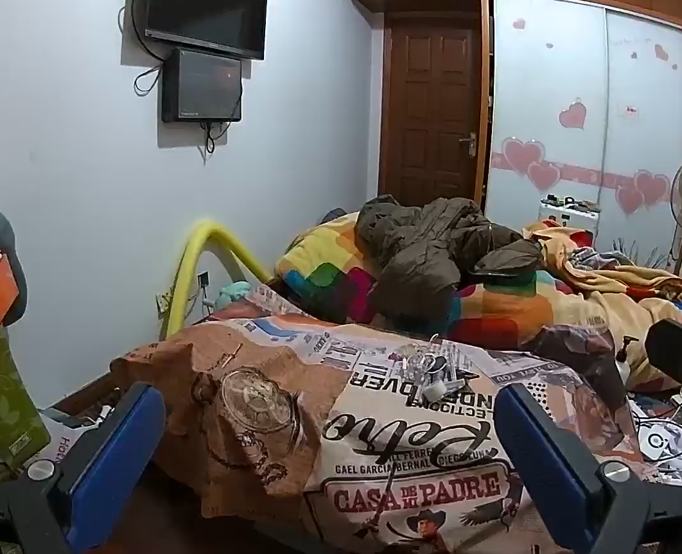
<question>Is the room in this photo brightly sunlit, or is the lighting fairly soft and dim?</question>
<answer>The lighting is fairly soft and dim, with no bright sunlight.</answer>
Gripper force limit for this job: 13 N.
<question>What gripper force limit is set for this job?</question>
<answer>13 N</answer>
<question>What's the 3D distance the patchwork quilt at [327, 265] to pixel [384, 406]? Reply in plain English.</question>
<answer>Estimated: 610 mm.</answer>
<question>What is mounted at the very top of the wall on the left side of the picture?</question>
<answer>It is a black flat-screen television.</answer>
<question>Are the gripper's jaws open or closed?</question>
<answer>Wide open</answer>
